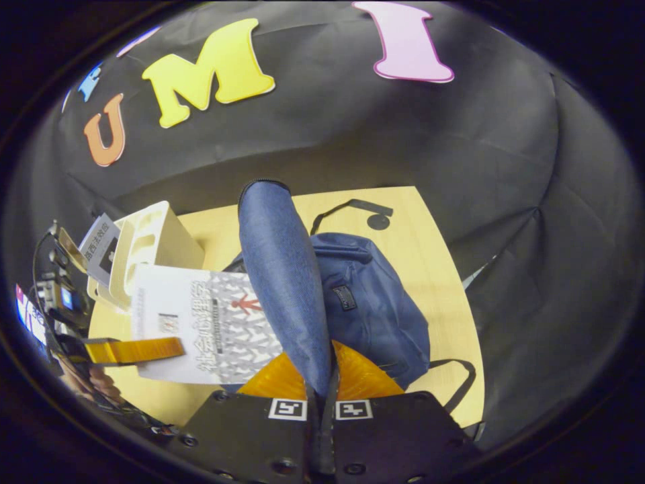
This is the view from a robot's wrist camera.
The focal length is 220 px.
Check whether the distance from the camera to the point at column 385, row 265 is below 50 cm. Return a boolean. true
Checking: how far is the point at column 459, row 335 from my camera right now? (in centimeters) 31.9 cm
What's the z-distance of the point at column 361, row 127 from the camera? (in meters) 0.436 m
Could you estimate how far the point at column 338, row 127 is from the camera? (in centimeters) 43.8 cm
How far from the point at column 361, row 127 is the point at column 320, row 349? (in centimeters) 49.9 cm
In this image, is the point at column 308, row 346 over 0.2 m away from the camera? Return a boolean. false
